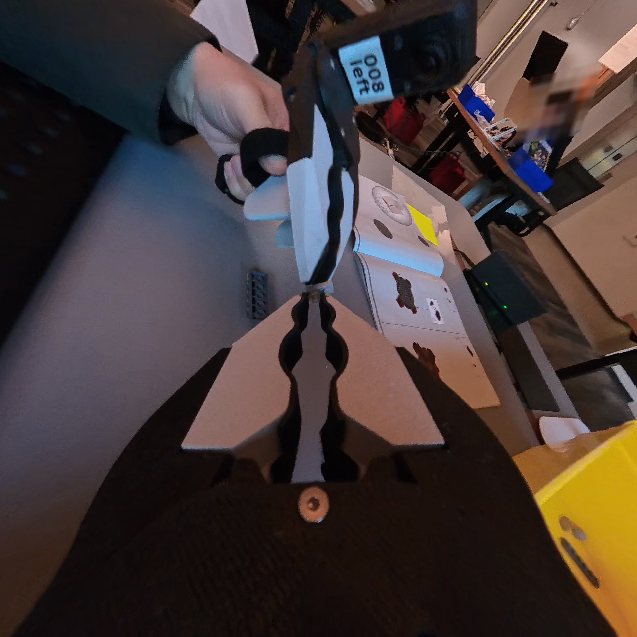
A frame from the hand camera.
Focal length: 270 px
far object pixel x=294, y=479 vs pixel x=283, y=107 = pixel x=283, y=107
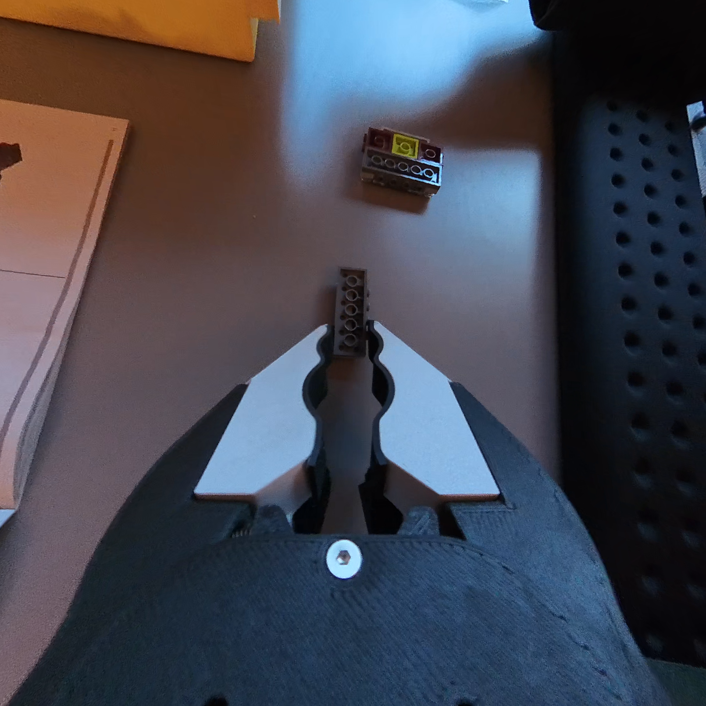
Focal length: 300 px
far object pixel x=273, y=663 vs pixel x=181, y=89 = pixel x=181, y=89
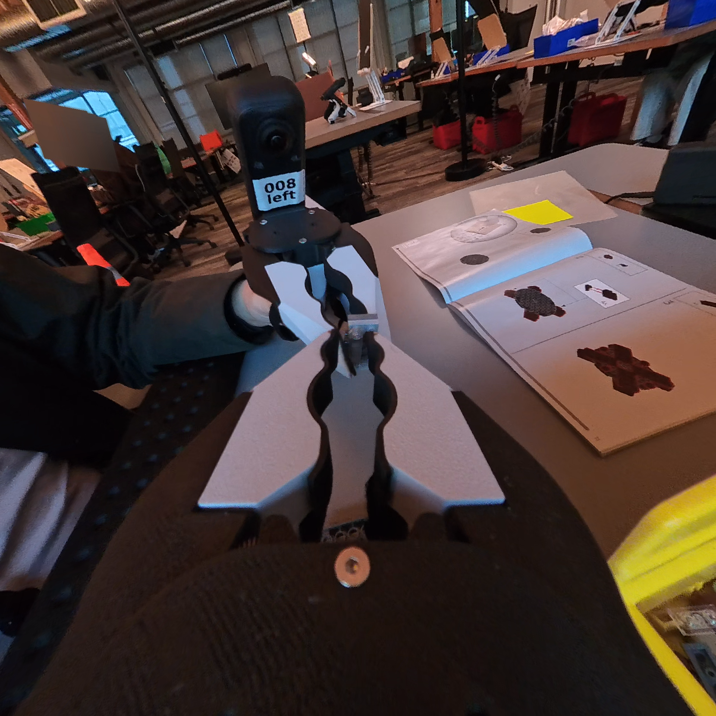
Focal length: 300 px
far object pixel x=54, y=462 vs pixel x=377, y=229 = pixel x=377, y=229
